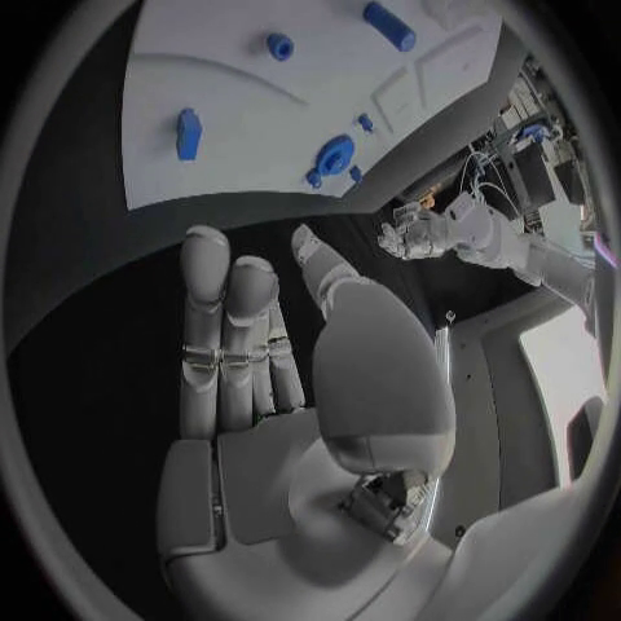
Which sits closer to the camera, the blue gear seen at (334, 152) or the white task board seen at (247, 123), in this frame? the white task board
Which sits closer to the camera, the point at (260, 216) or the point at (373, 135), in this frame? the point at (373, 135)
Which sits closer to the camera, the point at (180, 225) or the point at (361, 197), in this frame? the point at (180, 225)
